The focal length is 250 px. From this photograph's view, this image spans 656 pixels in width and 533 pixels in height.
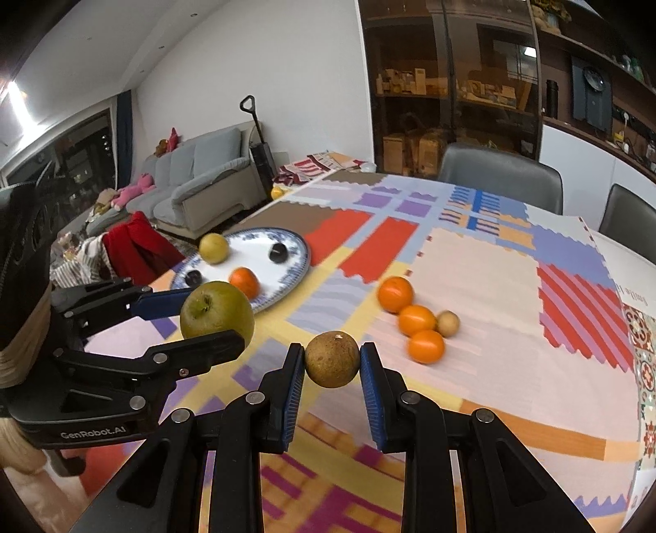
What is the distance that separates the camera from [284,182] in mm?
1368

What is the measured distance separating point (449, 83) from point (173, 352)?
130.1 cm

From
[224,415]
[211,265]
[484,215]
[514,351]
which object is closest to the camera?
[224,415]

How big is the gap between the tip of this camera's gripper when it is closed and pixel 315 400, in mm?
100

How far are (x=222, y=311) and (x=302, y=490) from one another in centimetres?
14.6

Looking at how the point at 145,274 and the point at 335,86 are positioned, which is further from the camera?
the point at 335,86

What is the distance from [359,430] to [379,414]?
12.9 cm

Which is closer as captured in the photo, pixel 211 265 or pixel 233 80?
pixel 211 265

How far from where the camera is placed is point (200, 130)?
7.328 feet

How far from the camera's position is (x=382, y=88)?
3.302ft

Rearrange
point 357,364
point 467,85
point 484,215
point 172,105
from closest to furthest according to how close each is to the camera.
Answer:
point 357,364
point 484,215
point 467,85
point 172,105

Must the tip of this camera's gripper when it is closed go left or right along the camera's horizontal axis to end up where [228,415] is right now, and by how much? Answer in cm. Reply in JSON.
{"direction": "left", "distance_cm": 3.4}

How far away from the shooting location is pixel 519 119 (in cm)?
74.9

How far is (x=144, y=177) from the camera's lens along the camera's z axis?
2829mm

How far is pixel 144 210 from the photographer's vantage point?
215.9 centimetres

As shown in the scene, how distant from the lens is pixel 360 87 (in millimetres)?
1265

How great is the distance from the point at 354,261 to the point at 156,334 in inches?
11.61

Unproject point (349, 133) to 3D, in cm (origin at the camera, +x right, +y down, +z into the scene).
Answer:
(12.3, -103.2, 152.6)

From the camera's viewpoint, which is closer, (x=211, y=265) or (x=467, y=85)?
(x=211, y=265)

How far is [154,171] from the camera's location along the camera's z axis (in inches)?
111.40

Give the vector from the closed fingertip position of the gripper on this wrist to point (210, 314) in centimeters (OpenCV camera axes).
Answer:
(-7.2, -1.8, 0.5)

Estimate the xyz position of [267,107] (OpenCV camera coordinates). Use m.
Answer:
(-0.539, -1.450, 1.681)

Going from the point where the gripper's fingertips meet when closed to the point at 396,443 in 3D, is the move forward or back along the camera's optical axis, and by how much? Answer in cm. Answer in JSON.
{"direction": "back", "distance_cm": 6.4}

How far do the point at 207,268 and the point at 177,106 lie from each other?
131.03 inches

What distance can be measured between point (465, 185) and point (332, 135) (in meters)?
1.34

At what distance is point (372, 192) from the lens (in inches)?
21.40

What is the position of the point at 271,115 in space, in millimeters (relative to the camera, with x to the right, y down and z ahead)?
(-502, -1376, 1715)
